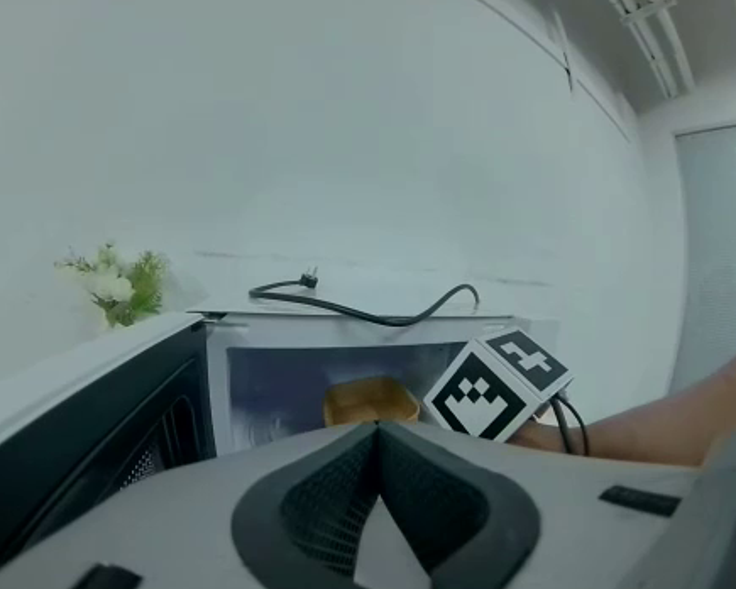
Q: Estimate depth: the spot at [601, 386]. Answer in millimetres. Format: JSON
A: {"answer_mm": 1098}
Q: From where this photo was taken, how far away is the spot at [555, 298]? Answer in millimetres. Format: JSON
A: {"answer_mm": 848}
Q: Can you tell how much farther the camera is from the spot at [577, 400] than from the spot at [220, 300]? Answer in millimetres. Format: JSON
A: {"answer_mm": 483}
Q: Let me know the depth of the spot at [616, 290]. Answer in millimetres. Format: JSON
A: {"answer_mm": 1090}
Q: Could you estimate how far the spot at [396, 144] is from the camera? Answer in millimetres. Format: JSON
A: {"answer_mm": 598}
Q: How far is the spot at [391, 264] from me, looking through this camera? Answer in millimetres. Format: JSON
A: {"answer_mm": 616}
